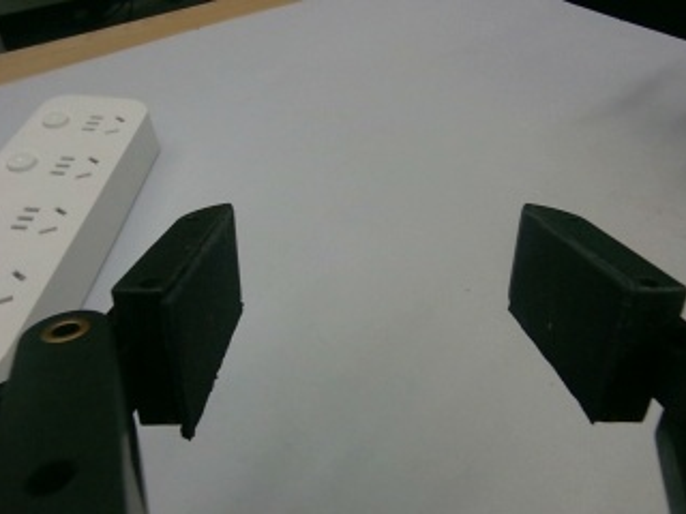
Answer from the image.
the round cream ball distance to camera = no round cream ball visible
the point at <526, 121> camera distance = 37.6 cm
